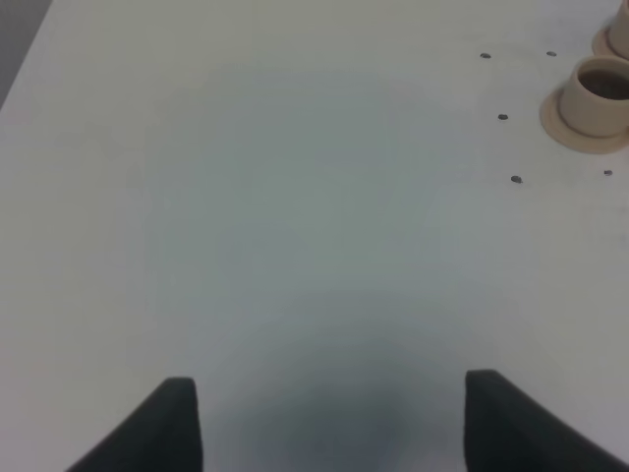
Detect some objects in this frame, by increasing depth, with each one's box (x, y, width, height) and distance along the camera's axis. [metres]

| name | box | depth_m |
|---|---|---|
| beige cup | [558, 56, 71, 82] | 0.377 |
| beige saucer | [541, 88, 88, 66] | 0.408 |
| beige cup | [607, 0, 22, 59] | 0.430 |
| beige saucer | [592, 27, 32, 32] | 0.451 |

